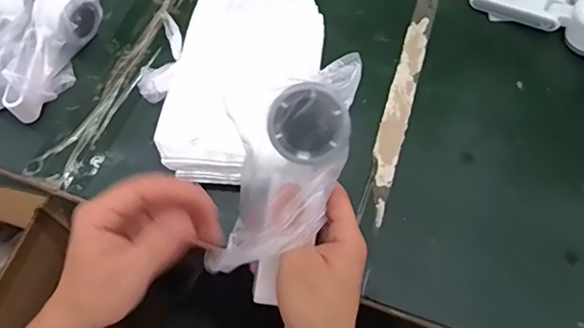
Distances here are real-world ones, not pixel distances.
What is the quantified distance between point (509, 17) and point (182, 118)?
0.409 m

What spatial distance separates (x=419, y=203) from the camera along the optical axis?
50.5 centimetres

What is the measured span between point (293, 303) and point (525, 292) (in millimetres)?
254

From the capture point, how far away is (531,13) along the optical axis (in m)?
0.578

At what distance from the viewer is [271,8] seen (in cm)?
56.2

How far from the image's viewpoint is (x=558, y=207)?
1.655 feet

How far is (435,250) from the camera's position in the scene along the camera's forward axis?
0.492 m

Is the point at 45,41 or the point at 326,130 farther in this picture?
the point at 45,41

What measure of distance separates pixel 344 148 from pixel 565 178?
292 millimetres

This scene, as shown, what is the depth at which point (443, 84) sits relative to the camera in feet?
1.856

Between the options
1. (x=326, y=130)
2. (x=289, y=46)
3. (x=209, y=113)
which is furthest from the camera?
(x=289, y=46)

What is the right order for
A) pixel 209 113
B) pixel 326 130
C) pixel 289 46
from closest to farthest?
pixel 326 130 → pixel 209 113 → pixel 289 46

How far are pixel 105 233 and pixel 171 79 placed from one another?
22.0cm

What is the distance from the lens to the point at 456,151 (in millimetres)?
526

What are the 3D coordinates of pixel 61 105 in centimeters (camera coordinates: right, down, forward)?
(-26.5, -6.7, 55.8)

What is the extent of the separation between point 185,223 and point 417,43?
390 millimetres

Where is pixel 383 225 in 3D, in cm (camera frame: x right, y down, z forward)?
(9.0, 5.9, 49.7)

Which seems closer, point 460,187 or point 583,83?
point 460,187

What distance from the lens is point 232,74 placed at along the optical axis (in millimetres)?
529

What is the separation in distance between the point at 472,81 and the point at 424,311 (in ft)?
0.862

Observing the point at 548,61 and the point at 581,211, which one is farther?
the point at 548,61

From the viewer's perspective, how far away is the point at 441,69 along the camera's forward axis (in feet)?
1.882

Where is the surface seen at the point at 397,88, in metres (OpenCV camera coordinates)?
(0.119, -0.087, 0.562)
